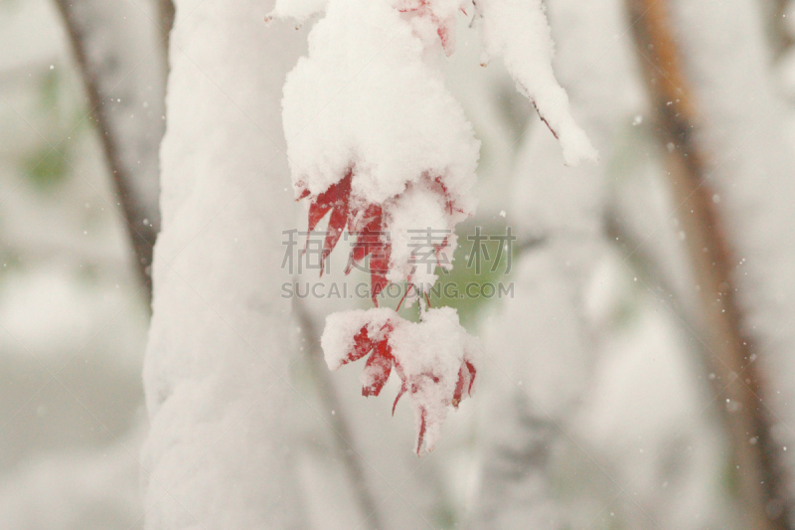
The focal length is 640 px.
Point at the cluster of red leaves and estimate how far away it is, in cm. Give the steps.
Position in the image: (380, 269)
Edge pixels: (347, 174), (418, 451)
Span in the image = √((418 − 347)² + (451 − 174)²) = 286 px
Actual span ≈ 11.5 cm
Depth = focal length × actual span / span in the image = 640 × 11.5 / 286 = 25.7 cm
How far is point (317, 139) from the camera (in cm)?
25.1
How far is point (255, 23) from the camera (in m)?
0.364
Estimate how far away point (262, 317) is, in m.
0.366
